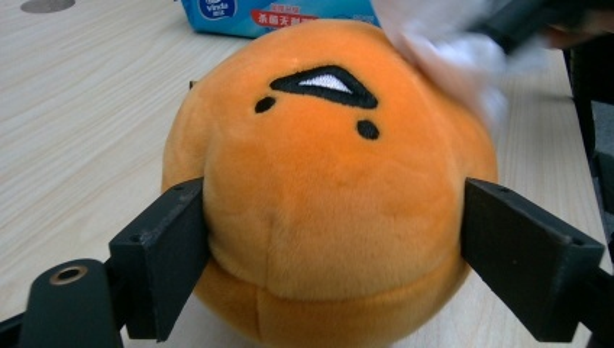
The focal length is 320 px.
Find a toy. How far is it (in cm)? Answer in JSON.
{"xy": [326, 196], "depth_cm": 7.2}
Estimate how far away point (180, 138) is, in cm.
9.4
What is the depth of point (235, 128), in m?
0.085
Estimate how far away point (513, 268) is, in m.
0.069
